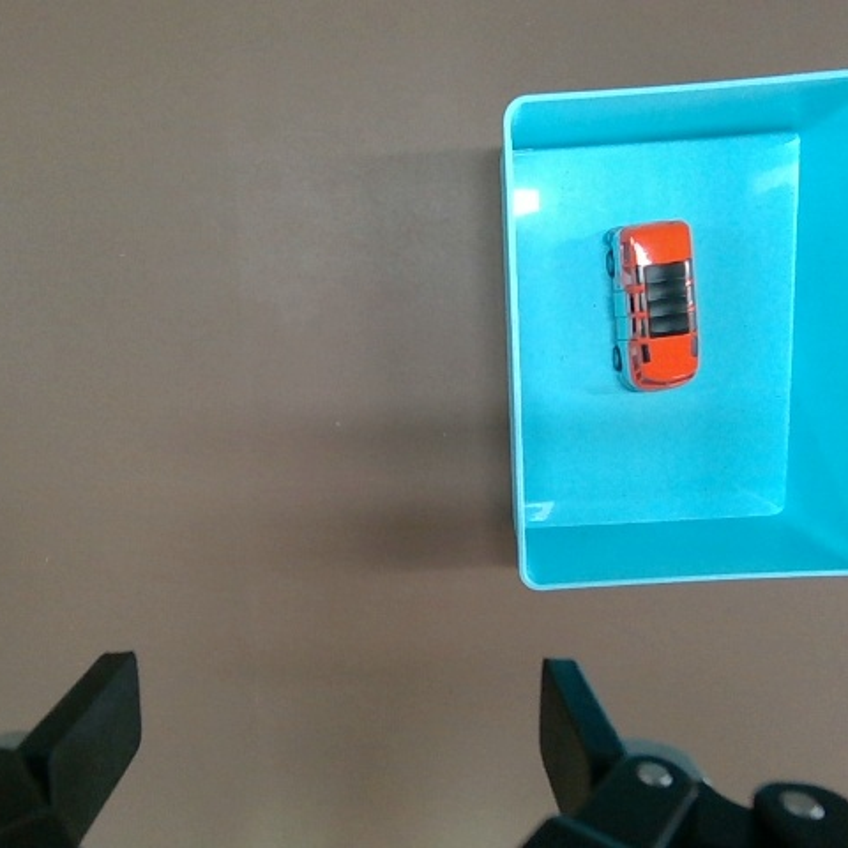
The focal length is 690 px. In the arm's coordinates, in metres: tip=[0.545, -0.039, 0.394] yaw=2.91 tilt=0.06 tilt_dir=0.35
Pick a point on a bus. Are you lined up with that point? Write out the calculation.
Bus: pixel (656, 306)
Spot straight below the gripper: (398, 427)
Gap right in the picture ~ 0.183 m
Gap up in the picture ~ 0.092 m
Picture right, in the arm's axes = (cos(yaw), sin(yaw)) = (cos(2.91), sin(2.91)) = (-0.973, 0.230)
Picture up, in the arm's axes = (-sin(yaw), cos(yaw)) = (-0.230, -0.973)
Move = gap right * picture right + gap up * picture up = 0.183 * (-0.973, 0.230) + 0.092 * (-0.230, -0.973) = (-0.199, -0.047) m
New position = tip + move = (0.545, -0.039) + (-0.199, -0.047) = (0.346, -0.086) m
Length of the move = sqrt((-0.199)**2 + (-0.047)**2) = 0.204 m
Lined up (within 0.02 m)? 0.204 >= 0.02, so no
